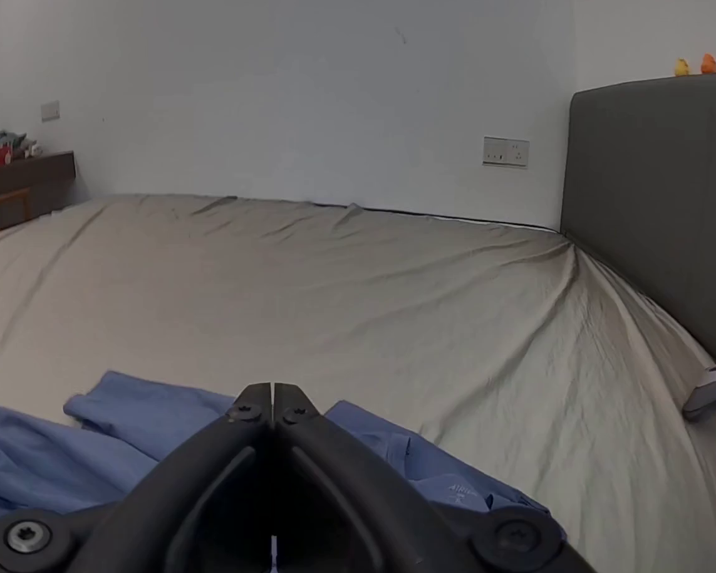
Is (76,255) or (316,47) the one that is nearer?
(76,255)

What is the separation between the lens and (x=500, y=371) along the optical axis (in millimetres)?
474

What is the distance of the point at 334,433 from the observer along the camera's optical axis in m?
0.09

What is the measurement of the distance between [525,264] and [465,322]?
0.38m

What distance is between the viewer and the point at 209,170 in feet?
4.23

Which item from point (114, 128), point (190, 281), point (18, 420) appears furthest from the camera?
point (114, 128)

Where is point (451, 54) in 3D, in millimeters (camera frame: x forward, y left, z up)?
(1044, -368, 774)

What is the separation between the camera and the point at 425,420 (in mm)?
391

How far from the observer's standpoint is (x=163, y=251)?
0.78 metres

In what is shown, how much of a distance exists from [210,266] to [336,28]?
0.95 m

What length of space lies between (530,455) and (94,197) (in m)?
1.94

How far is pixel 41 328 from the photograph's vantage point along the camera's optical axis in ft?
1.37

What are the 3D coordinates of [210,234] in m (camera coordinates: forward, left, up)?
(0.912, 0.405, 0.139)

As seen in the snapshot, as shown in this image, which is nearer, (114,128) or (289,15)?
(289,15)

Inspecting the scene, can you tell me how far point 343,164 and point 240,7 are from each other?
2.414ft

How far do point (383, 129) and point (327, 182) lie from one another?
0.934 ft

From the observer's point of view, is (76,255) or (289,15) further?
(289,15)

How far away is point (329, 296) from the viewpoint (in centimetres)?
64.7

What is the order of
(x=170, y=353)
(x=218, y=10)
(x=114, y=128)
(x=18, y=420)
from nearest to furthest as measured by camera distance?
(x=18, y=420) → (x=170, y=353) → (x=218, y=10) → (x=114, y=128)

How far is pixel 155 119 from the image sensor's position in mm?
1207

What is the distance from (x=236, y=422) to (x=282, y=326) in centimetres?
46.6

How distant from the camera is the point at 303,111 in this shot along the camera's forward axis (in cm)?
116.7

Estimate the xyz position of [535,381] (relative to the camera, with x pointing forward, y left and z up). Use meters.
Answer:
(0.454, -0.248, -0.133)
